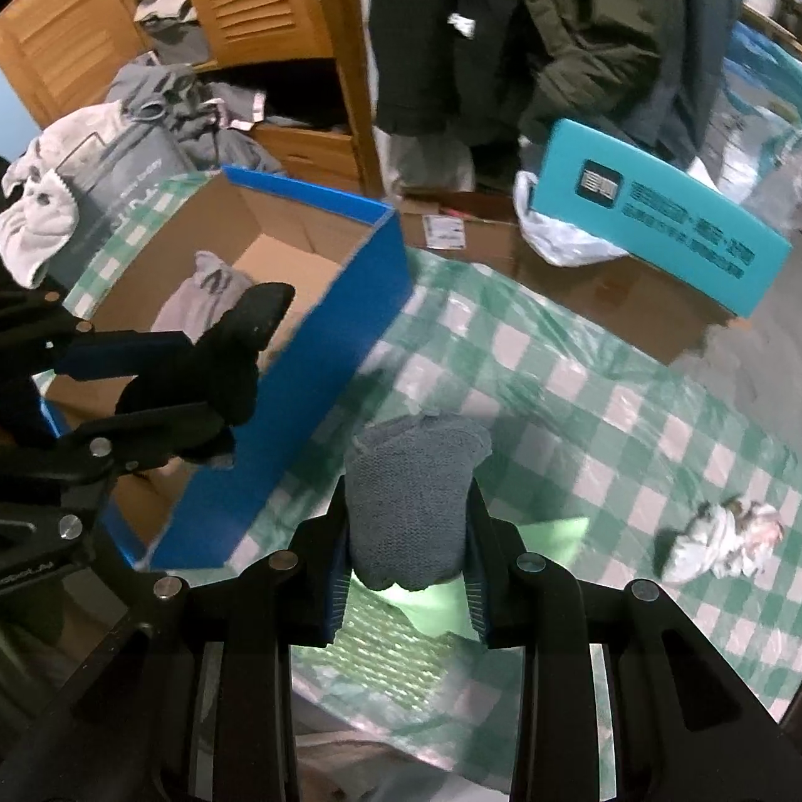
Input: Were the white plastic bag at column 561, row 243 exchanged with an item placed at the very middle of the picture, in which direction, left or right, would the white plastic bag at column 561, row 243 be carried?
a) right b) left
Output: b)
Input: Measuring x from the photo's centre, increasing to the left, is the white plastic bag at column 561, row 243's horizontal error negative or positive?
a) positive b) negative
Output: b)
